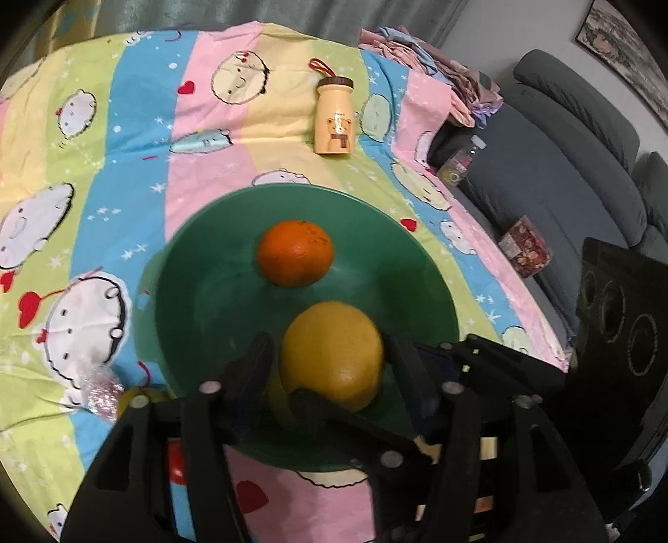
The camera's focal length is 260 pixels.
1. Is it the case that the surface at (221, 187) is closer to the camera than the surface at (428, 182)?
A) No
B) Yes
B
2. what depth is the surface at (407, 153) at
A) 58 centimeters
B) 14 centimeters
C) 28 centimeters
A
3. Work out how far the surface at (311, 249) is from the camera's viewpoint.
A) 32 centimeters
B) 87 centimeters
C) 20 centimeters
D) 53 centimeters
C
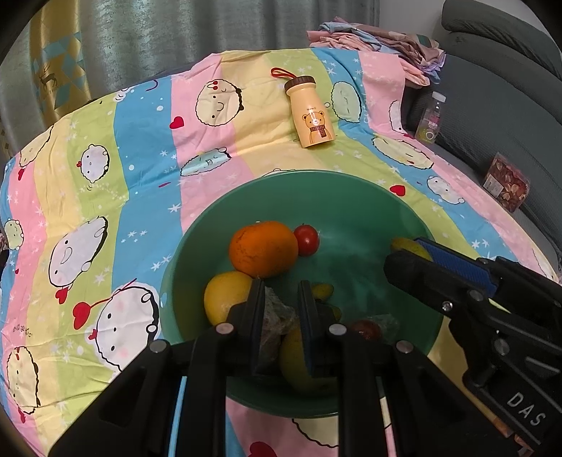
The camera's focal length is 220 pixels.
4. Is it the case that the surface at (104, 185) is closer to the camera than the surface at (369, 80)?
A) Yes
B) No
A
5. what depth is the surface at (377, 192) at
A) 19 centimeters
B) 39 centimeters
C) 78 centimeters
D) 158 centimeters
A
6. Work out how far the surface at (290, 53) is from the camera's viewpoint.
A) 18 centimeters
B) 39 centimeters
B
